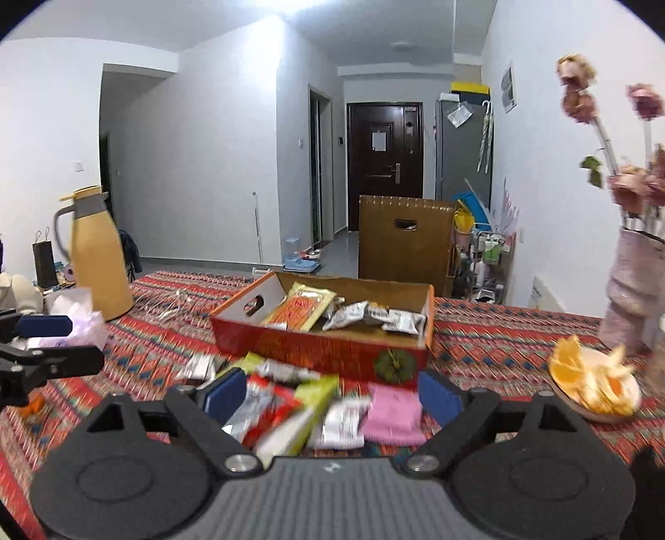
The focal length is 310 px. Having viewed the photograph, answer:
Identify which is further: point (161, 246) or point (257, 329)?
point (161, 246)

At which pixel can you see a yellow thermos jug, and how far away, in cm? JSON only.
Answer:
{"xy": [98, 258], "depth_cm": 53.6}

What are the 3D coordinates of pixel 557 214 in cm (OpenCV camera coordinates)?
(97.5, -37.5, 105.4)

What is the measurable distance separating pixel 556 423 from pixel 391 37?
404.7cm

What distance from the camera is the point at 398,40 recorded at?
8.716 ft

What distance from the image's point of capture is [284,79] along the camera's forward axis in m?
2.434

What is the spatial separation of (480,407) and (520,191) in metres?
2.063

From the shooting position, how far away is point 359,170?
14.889 ft

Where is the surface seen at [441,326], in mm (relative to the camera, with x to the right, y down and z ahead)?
(202, 50, 557)

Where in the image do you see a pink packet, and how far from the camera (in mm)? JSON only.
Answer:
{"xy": [393, 411], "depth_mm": 336}

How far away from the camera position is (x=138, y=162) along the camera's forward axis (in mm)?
3118

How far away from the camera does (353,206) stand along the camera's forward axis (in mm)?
4796

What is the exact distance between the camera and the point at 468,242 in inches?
90.01

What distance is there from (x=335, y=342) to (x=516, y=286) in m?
1.691

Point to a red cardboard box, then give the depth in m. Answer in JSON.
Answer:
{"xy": [324, 349], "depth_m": 0.407}

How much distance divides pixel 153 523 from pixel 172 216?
12.720 feet

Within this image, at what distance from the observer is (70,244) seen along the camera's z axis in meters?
0.498

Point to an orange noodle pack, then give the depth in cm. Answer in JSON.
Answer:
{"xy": [301, 310], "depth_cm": 55.9}

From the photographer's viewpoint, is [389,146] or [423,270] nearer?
[423,270]

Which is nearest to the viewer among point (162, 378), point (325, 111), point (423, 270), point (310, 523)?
point (310, 523)

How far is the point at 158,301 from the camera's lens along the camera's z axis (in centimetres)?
68.3
